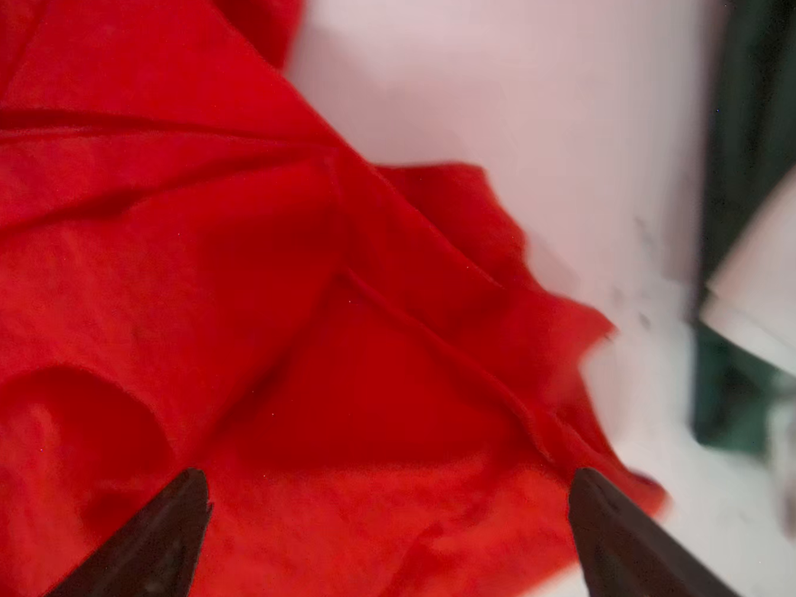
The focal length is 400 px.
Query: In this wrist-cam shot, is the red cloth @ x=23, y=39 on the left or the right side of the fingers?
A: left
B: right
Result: A
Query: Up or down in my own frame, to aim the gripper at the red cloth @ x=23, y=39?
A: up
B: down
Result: A
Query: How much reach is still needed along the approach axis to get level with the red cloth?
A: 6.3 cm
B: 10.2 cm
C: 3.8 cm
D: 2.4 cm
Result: A
